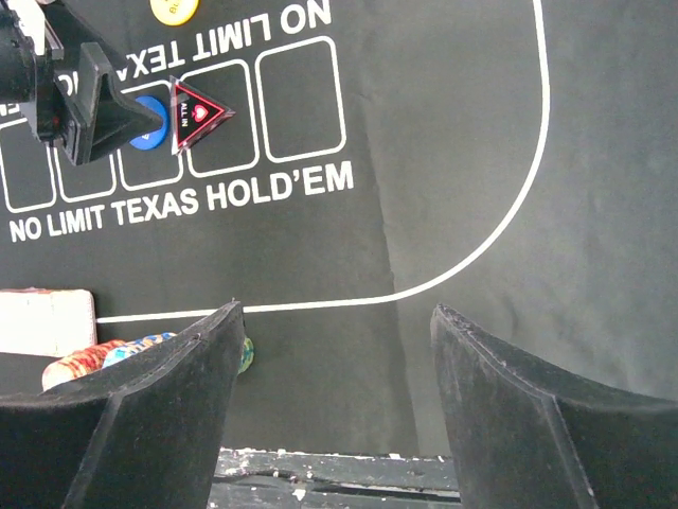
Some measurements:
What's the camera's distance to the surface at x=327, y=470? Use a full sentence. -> The surface at x=327, y=470 has a depth from the camera of 37.0 centimetres.
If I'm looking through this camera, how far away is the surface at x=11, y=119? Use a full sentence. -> In camera coordinates, the surface at x=11, y=119 has a depth of 43.8 centimetres.
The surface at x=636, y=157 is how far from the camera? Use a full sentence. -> The surface at x=636, y=157 lies at roughly 28.2 centimetres from the camera.
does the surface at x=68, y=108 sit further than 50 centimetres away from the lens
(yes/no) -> No
